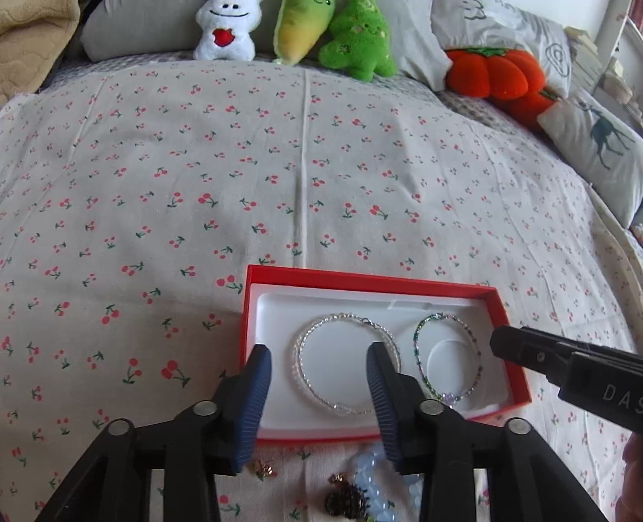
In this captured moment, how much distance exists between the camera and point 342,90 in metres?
0.36

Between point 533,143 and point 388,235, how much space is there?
611 mm

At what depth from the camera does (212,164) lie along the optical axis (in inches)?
10.74

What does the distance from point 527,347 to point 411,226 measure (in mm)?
175

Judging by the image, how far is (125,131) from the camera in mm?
273

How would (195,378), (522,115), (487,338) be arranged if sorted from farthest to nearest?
1. (522,115)
2. (487,338)
3. (195,378)

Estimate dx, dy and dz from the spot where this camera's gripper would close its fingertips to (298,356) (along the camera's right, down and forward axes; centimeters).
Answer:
(-1.2, 1.2, 2.4)

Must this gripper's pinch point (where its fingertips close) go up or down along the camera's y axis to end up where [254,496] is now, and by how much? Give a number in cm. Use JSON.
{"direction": "down", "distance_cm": 9.6}

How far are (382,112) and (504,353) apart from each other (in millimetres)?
346

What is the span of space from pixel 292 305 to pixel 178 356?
0.08m

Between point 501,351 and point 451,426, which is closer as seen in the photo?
point 451,426

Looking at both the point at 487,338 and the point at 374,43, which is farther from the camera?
the point at 374,43

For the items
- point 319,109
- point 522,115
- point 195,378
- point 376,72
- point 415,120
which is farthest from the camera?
point 522,115

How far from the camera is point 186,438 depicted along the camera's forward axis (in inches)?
2.37

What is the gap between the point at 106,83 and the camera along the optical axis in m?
0.28

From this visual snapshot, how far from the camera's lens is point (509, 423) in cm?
6.1

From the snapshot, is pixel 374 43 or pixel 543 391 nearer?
pixel 543 391

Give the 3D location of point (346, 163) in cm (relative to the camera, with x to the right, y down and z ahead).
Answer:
(2.8, -12.0, 31.9)

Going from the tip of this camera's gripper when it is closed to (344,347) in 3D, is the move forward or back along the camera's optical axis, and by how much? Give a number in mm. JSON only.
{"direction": "forward", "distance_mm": 35}

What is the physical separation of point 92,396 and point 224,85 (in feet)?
1.23

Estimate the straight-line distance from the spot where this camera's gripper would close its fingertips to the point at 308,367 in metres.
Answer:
0.03

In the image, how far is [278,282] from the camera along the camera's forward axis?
0.552ft

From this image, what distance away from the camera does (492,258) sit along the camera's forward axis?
0.29m

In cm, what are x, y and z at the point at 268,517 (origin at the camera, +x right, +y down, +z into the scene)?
(-3.1, 14.4, 12.4)

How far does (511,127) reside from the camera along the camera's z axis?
56.4 cm

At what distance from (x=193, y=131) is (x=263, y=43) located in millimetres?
327

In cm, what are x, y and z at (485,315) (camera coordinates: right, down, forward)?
(12.4, 3.5, 19.7)
